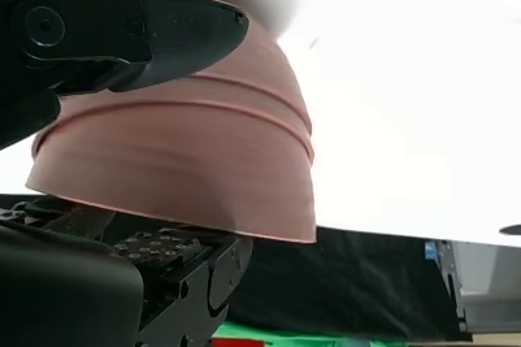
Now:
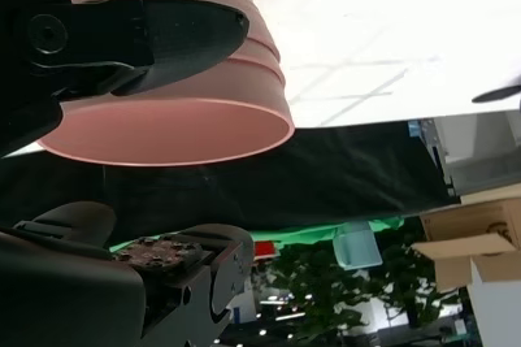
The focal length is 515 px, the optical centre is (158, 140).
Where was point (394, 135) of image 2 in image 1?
[408, 254]
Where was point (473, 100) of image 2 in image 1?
[501, 231]
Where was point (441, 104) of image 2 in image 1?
[466, 228]
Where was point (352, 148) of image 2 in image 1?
[363, 259]
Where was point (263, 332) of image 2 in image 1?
out of view
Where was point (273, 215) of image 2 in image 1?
[269, 313]
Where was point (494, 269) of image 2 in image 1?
out of view
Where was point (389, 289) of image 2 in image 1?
out of view
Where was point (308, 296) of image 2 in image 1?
out of view
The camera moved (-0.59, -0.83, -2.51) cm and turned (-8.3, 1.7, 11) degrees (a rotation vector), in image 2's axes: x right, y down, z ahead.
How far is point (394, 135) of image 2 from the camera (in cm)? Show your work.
Same point in image 1: (408, 254)
Lens distortion: small
Without the rotation = (408, 254) rotated by (8.3, -1.7, -11) degrees = (396, 131)
Disparity in y = 131 - 135 = -4 px, too small to triangulate
Estimated depth: about 101.0 cm
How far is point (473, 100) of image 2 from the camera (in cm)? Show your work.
Same point in image 1: (501, 231)
Lens distortion: small
Without the rotation = (501, 231) rotated by (8.3, -1.7, -11) degrees = (481, 91)
Disparity in y = 91 - 100 = -9 px, too small to triangulate
Estimated depth: about 69.1 cm
